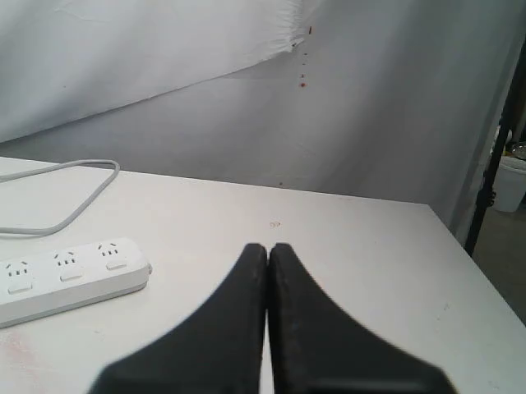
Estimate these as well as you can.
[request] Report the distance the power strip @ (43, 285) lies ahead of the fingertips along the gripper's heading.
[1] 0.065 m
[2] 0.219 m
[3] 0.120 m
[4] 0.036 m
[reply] [2]
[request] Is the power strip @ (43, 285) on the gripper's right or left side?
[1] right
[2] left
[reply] [2]
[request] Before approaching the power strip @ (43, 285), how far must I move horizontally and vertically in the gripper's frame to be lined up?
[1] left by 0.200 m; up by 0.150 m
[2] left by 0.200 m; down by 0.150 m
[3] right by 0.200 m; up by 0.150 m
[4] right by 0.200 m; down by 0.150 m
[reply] [2]
